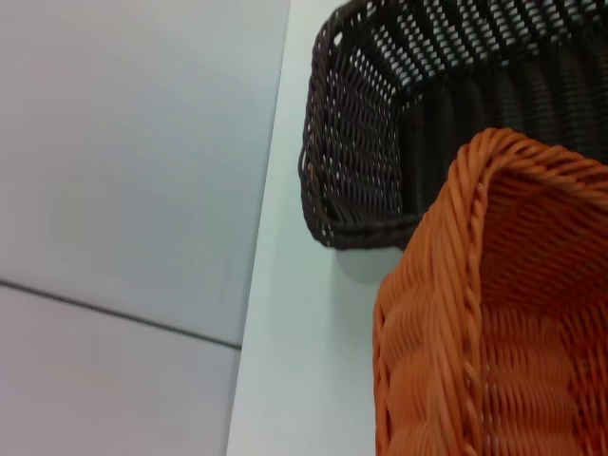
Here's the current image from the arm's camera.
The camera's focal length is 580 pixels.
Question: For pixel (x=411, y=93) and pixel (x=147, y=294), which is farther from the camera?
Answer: pixel (x=411, y=93)

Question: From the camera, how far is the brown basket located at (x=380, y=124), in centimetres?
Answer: 49.3

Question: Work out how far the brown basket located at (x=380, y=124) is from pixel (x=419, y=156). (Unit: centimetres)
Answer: 4.4

